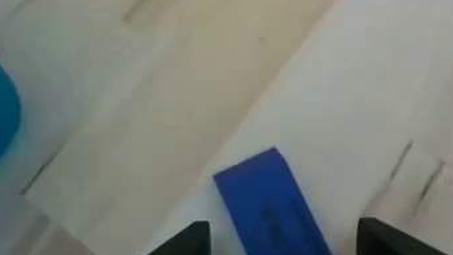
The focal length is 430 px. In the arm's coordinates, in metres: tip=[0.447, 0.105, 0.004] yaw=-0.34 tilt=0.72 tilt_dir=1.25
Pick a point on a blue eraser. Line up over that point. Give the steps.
Blue eraser: pixel (287, 250)
Going straight down, the gripper lands at: (281, 241)
Offset right in the picture ≈ 0.002 m
Offset up in the picture ≈ -0.002 m
Picture right, in the arm's axes = (cos(yaw), sin(yaw)) = (cos(-0.34), sin(-0.34)) = (0.943, -0.333)
Picture up, in the arm's axes = (-sin(yaw), cos(yaw)) = (0.333, 0.943)
Move = offset right × picture right + offset up × picture up = 0.002 × (0.943, -0.333) + (-0.002) × (0.333, 0.943) = (0.001, -0.003) m
New position = tip + move = (0.447, 0.105) + (0.001, -0.003) = (0.448, 0.102) m
Distance to move = √(0.001² + (-0.003)²) = 0.003 m
Lined up before moving (within 0.02 m)? 0.003 < 0.02, so yes
